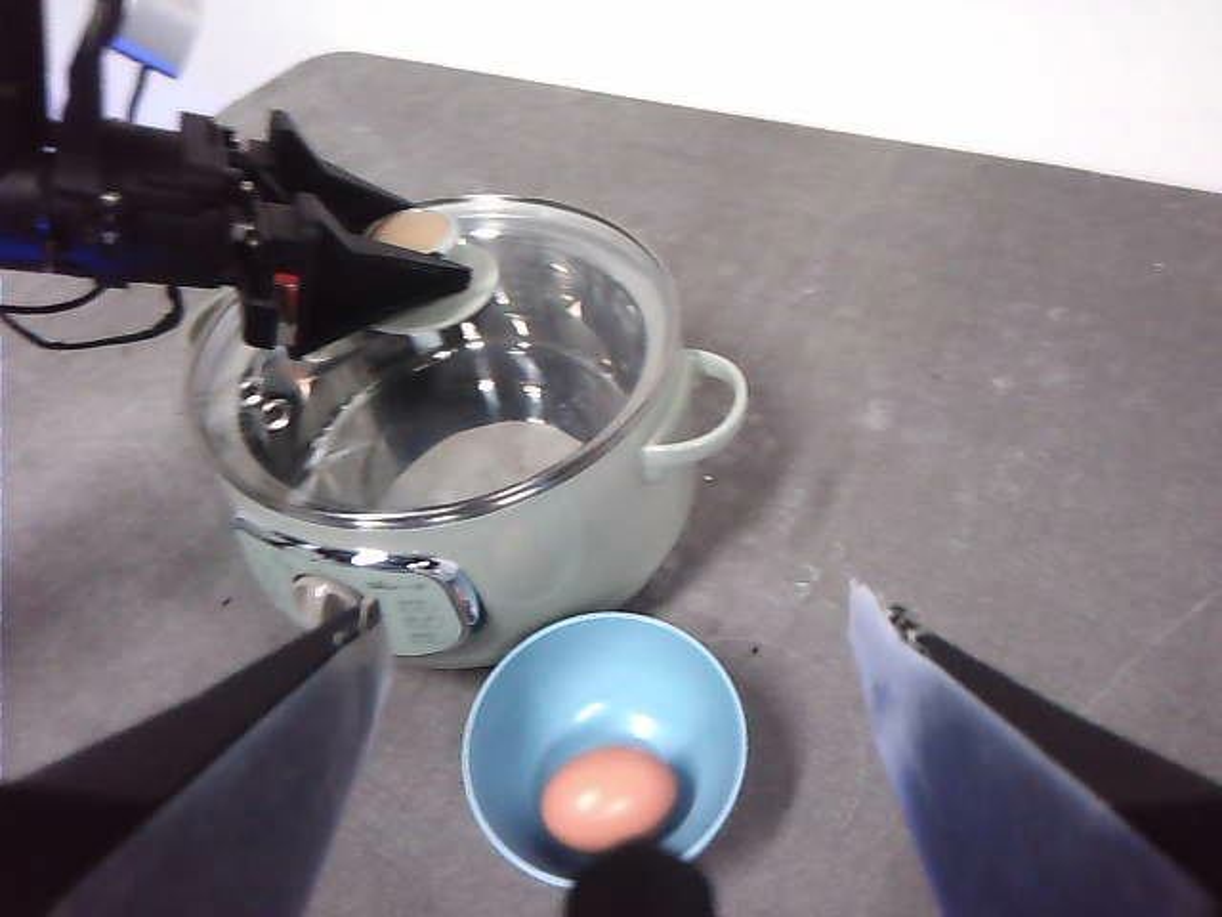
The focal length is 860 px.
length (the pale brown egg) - 6.0 cm
